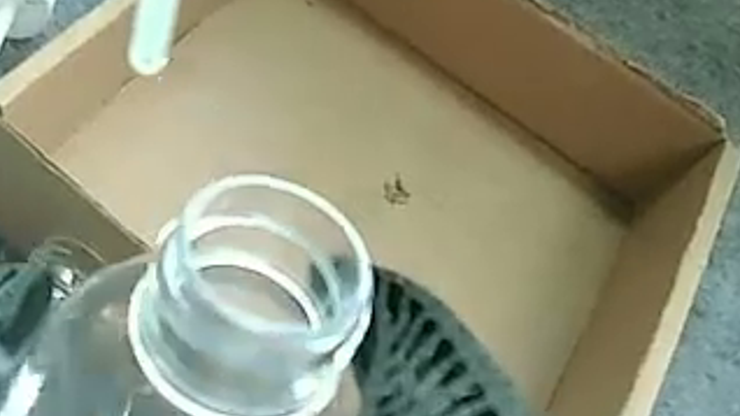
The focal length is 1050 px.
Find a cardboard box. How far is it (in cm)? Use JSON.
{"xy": [364, 63], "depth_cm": 33.1}
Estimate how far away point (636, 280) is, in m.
0.280
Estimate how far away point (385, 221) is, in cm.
29.3
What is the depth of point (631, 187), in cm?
32.2
